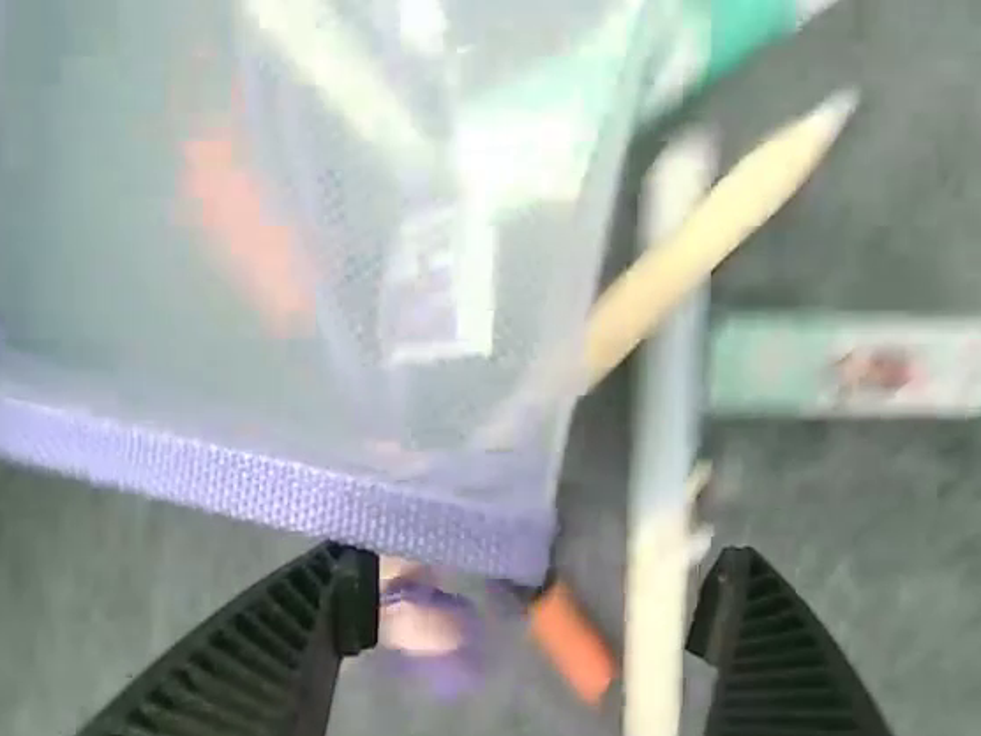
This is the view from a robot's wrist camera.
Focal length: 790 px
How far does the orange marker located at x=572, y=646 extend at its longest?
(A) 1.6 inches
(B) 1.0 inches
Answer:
(B)
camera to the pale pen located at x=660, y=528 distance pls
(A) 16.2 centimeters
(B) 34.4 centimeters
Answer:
(A)
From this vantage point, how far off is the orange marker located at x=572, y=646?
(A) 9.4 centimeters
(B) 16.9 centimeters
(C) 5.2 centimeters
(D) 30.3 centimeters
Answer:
(B)
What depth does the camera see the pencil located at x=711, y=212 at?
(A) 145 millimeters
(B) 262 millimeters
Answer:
(A)
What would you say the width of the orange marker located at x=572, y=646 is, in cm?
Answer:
1.3 centimeters.
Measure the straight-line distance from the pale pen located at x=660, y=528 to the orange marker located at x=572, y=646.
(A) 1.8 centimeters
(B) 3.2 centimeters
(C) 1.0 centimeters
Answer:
(B)
